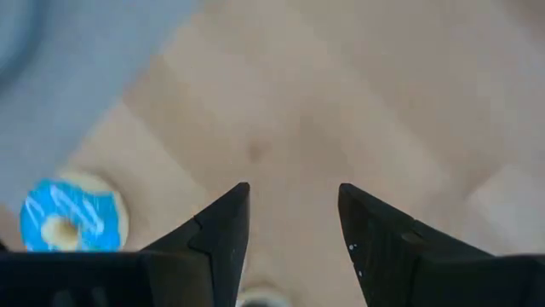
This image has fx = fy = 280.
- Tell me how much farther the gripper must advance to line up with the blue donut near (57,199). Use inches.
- ~3.2 inches
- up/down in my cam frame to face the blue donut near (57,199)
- down
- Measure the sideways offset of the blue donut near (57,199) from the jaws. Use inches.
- 6.7 inches to the left
